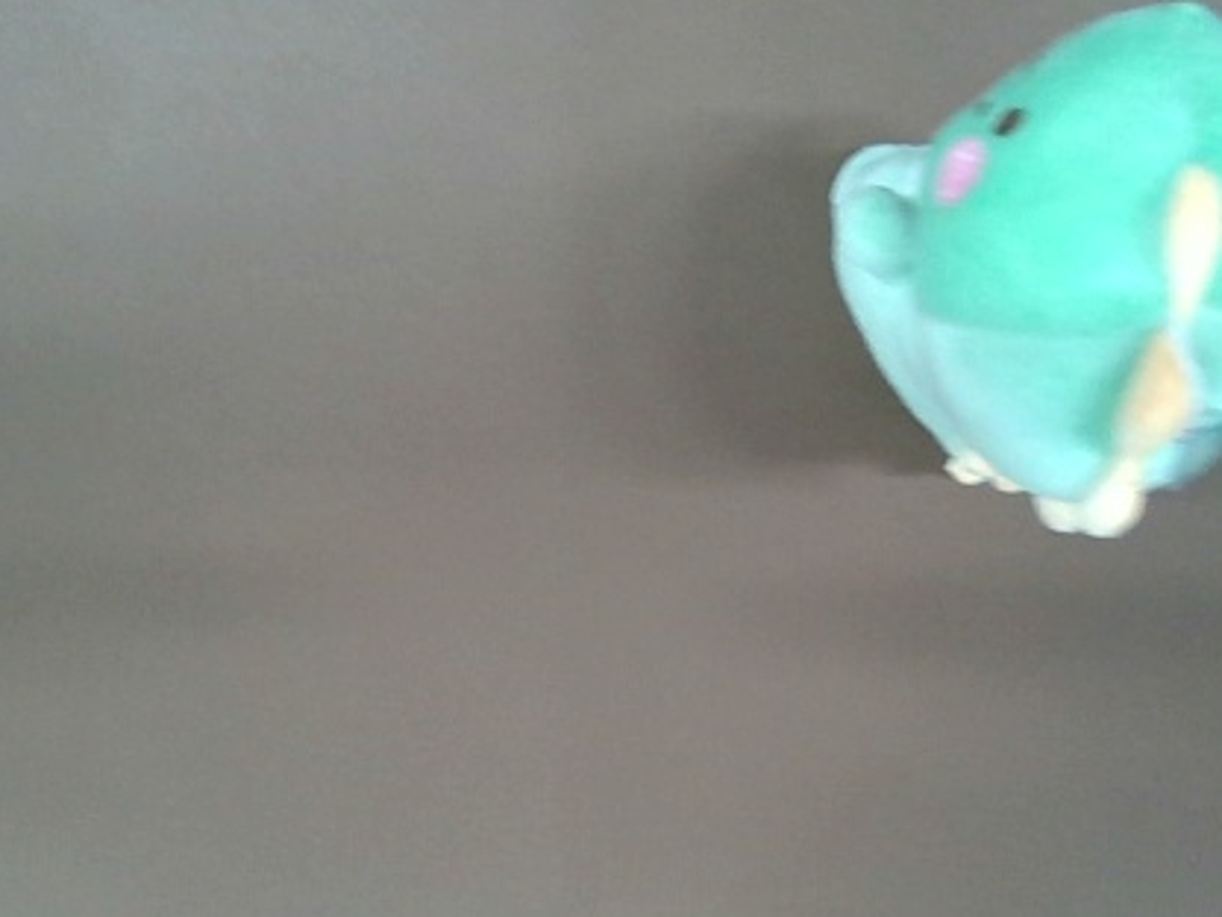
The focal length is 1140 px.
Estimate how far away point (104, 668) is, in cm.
53.5
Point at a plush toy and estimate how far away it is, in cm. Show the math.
Pixel: (1085, 280)
Endpoints: (1006, 77), (1218, 457)
Size in pixels = √((1218 − 1006)² + (457 − 77)²) = 435 px
Physical size ≈ 11.0 cm
Distance = focal length × physical size / size in pixels = 1140 × 11.0 / 435 = 28.8 cm
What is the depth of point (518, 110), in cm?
43.4
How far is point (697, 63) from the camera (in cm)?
42.2
